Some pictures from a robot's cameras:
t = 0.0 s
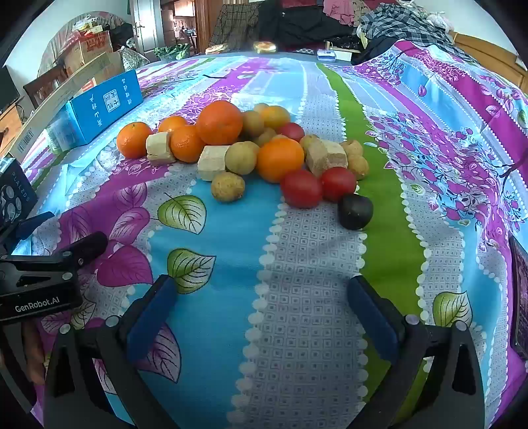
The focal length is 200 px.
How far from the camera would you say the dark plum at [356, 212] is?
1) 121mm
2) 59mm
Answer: 1
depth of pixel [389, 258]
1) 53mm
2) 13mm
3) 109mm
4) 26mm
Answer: 3
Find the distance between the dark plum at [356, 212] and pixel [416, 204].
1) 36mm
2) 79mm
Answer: 2
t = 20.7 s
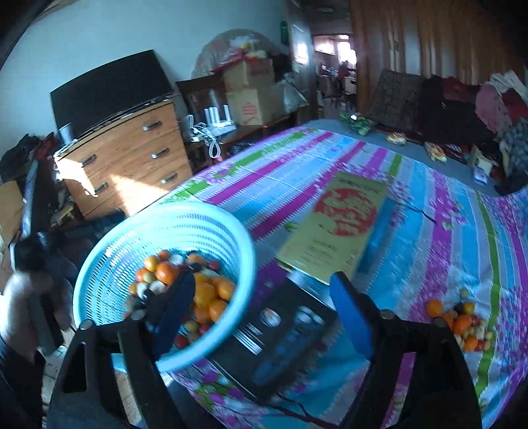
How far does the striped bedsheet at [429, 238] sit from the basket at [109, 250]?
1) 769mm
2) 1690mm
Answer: 1
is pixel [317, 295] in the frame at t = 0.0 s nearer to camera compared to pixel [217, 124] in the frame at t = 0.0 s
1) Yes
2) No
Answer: 1
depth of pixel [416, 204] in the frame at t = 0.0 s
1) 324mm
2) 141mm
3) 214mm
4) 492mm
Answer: 2
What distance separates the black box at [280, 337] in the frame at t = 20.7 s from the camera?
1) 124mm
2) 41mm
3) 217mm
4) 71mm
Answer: 3
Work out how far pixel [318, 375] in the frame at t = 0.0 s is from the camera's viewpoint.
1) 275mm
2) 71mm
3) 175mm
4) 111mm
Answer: 2
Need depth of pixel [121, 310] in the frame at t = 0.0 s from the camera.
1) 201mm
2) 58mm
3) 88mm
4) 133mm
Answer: 3
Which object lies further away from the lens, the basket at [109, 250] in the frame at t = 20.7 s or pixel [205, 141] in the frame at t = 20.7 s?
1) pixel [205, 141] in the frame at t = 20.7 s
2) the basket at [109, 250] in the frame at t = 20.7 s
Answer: 1
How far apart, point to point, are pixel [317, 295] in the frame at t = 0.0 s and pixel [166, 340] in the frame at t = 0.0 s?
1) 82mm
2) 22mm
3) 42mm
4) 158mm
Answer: 1
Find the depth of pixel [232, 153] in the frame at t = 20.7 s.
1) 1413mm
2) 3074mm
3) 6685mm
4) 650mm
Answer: 1
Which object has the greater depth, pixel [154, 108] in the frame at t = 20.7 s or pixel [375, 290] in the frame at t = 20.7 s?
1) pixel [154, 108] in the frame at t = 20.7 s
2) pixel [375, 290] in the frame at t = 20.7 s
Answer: 1
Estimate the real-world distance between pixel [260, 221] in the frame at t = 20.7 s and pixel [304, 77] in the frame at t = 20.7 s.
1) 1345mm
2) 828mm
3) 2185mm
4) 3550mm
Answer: 3
